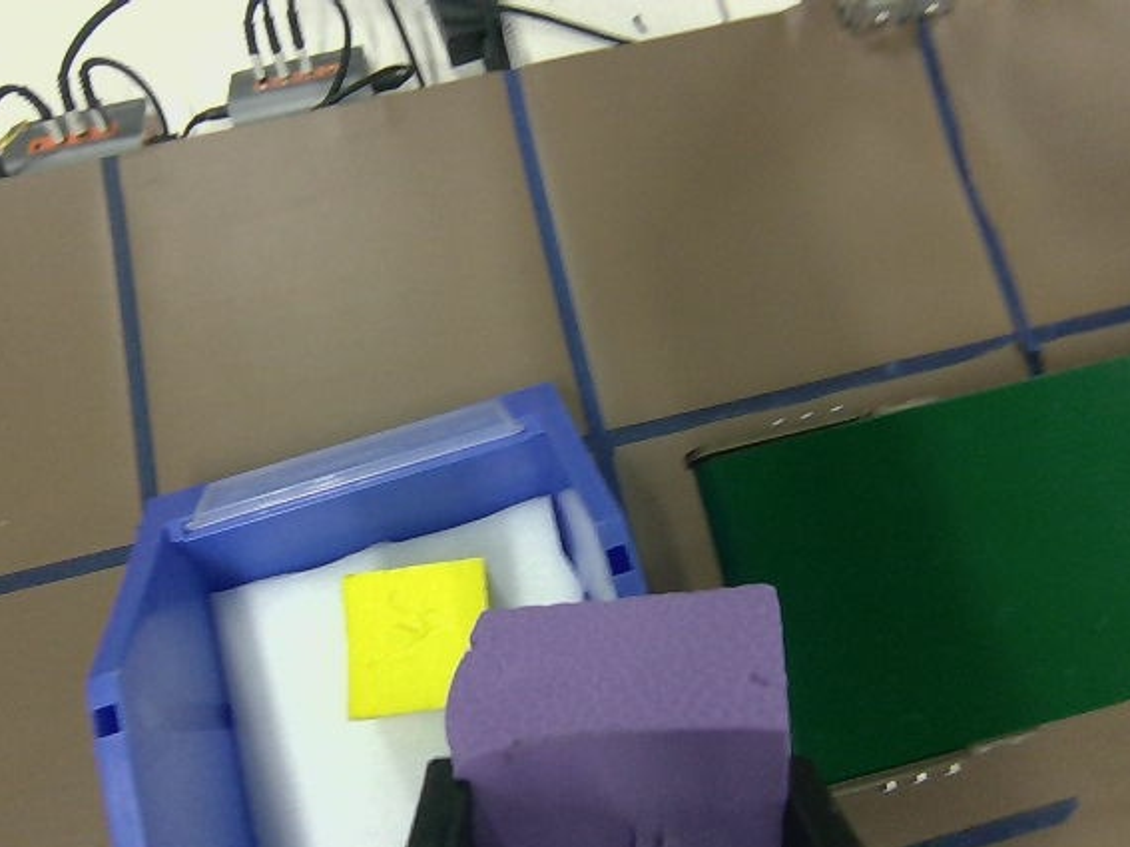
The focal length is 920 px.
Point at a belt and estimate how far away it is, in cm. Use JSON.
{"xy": [939, 568], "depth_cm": 40.8}
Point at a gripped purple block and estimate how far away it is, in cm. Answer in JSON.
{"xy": [624, 766], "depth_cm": 13.7}
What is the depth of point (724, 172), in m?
0.539
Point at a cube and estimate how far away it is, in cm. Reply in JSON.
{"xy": [411, 634], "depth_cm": 38.1}
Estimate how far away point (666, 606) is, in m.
0.155
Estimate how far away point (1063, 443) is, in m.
0.422
